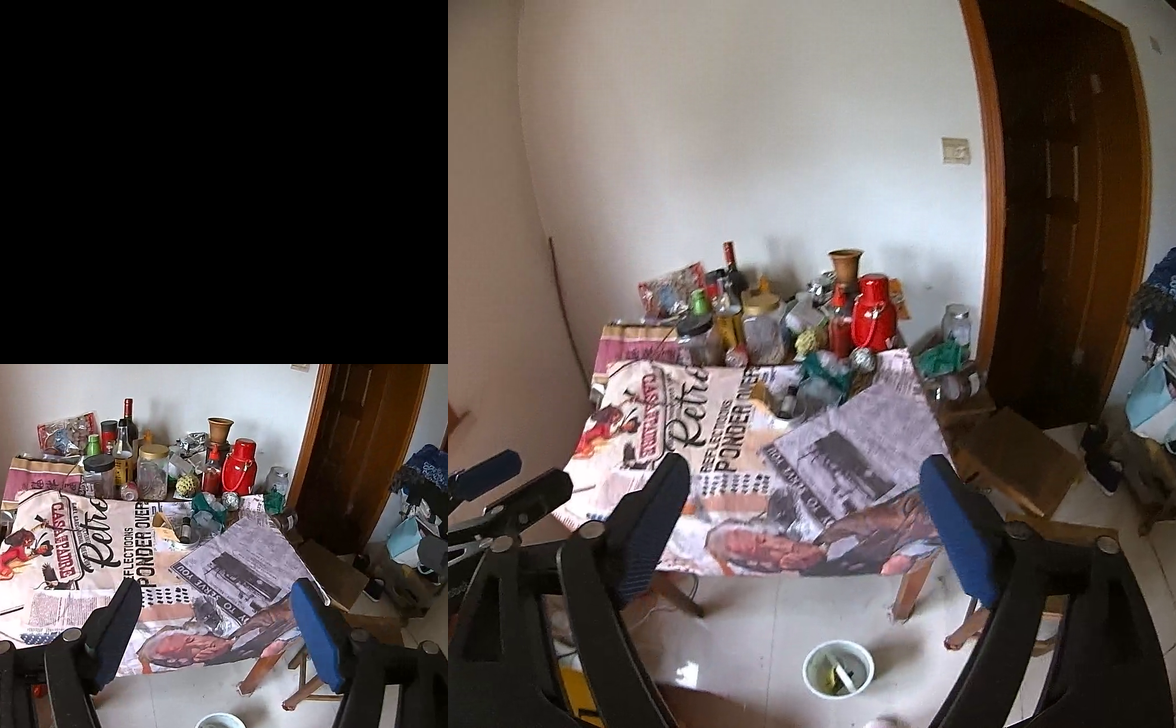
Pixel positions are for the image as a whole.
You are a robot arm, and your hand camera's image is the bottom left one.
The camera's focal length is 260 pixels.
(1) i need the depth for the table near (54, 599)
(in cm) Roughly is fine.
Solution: About 43 cm
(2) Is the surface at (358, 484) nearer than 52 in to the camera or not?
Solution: No
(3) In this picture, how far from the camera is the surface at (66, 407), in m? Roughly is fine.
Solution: About 0.73 m
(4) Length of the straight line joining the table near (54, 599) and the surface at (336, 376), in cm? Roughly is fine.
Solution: About 210 cm
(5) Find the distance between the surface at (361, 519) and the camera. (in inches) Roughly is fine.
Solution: About 69 in
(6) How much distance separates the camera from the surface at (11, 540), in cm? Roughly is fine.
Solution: About 49 cm
